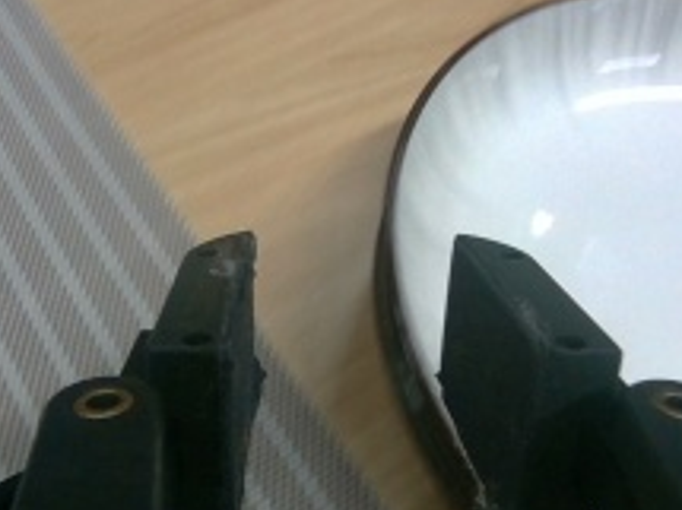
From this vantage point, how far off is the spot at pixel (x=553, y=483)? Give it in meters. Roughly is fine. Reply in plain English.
The depth of the spot at pixel (x=553, y=483) is 0.08 meters.
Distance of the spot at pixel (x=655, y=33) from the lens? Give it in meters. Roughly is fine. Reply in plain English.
From where the picture was taken, the spot at pixel (x=655, y=33) is about 0.21 meters away.
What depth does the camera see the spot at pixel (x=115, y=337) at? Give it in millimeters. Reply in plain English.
From the lens, the spot at pixel (x=115, y=337) is about 185 millimeters away.
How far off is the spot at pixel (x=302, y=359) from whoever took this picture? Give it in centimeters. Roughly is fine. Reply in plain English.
Along the camera's viewing axis, the spot at pixel (x=302, y=359) is 19 centimeters out.
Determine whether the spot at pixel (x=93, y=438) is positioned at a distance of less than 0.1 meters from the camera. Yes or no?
Yes
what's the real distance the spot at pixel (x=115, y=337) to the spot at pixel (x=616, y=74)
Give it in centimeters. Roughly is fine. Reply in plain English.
The straight-line distance between the spot at pixel (x=115, y=337) and the spot at pixel (x=616, y=74) is 17 centimeters.
